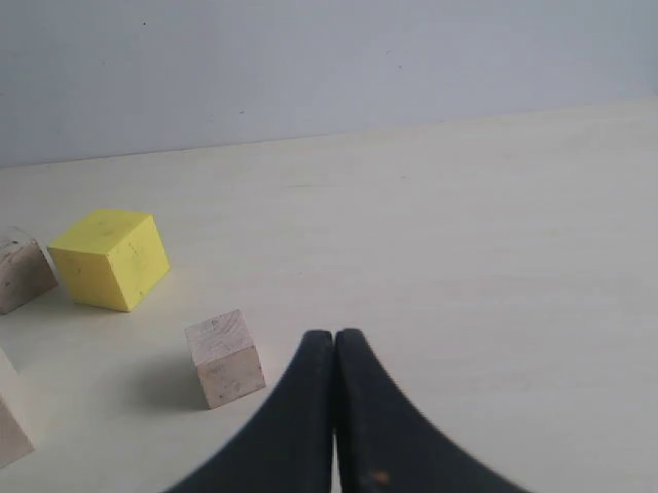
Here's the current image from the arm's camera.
If the centre marker had to be moved to sit on the yellow cube @ (x=110, y=261), should the marker go right or left?

left

To keep the smallest cube @ (x=224, y=354) from colliding with the yellow cube @ (x=110, y=261), which sideways direction in the image should it not be moved, right or left?

left

Pulling a string tight with the large pale wooden cube @ (x=16, y=446) as the anchor and the smallest cube @ (x=224, y=354) as the far end, which way does it stretch in the image, right or left?

right

Suppose a haze effect is added that grows stronger toward the top of the picture; which of the smallest cube @ (x=224, y=354) or the large pale wooden cube @ (x=16, y=446) looks hazier?

the smallest cube

